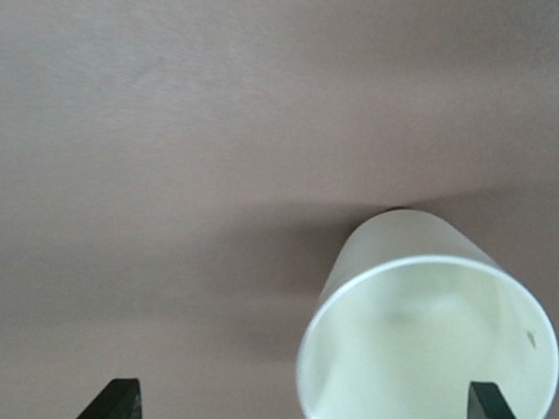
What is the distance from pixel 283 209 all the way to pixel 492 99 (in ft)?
0.319

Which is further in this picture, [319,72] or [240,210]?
[240,210]

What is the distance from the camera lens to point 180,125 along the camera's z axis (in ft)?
0.766

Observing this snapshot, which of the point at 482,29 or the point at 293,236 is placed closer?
the point at 482,29

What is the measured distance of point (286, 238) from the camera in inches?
9.51

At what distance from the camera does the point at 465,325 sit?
21.9 cm

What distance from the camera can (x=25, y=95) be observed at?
9.38 inches

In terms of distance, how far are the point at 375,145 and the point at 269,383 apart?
0.402ft

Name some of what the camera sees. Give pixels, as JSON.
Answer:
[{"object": "cup", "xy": [428, 368]}]

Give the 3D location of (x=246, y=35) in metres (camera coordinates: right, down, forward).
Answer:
(-0.013, -0.069, 0.220)

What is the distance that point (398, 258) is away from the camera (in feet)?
0.501

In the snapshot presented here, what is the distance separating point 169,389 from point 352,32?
183mm

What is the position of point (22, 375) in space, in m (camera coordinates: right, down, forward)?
(-0.121, 0.079, 0.277)

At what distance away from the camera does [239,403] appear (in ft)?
0.878

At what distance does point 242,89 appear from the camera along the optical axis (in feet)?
0.742

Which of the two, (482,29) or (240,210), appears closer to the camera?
(482,29)

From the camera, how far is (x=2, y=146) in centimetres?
24.6

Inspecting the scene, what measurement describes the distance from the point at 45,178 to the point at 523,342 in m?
0.202
